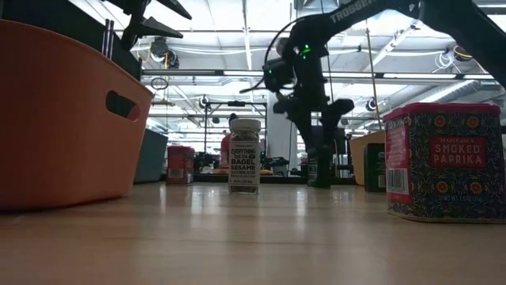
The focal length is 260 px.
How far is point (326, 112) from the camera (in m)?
0.578
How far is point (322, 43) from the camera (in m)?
0.586
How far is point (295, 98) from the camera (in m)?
0.516
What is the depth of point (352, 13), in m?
0.527
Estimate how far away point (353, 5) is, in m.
0.528
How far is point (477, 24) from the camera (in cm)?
42.4
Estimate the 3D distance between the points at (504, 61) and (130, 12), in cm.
61.8
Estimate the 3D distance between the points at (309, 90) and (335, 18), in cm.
16.1
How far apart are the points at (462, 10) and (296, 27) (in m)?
0.290
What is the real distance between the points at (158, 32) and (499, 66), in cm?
57.6
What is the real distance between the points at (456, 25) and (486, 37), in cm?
4.8
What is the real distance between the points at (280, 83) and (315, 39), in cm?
12.1
